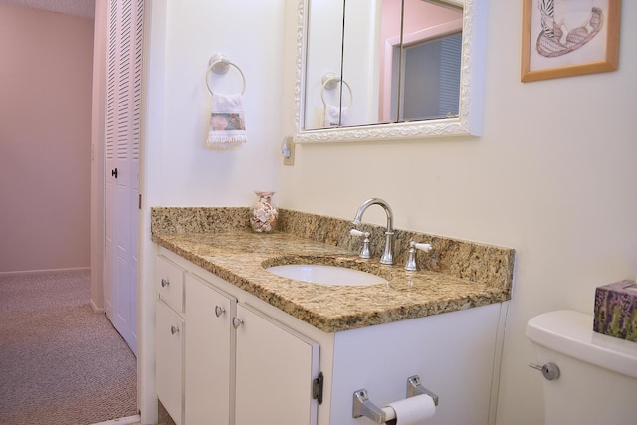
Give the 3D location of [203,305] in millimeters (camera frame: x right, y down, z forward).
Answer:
(-348, 280, 1489)

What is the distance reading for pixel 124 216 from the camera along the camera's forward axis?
281cm

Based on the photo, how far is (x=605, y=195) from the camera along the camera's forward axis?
1034 mm

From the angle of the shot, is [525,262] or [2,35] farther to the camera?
[2,35]

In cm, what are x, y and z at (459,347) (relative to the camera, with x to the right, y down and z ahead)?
(33, 31, 114)

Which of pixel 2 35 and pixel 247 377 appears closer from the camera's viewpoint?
pixel 247 377

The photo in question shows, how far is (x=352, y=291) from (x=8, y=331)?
8.87 feet

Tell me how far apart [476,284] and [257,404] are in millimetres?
614

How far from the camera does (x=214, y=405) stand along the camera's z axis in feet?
4.66

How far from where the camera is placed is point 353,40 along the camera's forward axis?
1729 mm

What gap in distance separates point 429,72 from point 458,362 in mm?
800

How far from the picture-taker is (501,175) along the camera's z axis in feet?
4.07

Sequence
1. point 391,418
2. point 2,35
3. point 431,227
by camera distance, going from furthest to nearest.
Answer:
point 2,35, point 431,227, point 391,418

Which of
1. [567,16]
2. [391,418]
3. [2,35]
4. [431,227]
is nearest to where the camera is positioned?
[391,418]

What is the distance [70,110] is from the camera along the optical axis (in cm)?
452

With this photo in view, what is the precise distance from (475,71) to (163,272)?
128cm

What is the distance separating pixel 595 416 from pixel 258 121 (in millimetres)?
1607

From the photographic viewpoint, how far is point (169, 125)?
1914mm

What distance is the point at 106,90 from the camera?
317 centimetres

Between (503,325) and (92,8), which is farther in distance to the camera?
(92,8)

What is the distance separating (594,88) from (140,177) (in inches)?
61.1

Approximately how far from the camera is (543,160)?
114 centimetres

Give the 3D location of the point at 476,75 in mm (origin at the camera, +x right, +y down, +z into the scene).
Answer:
(412, -358, 1285)
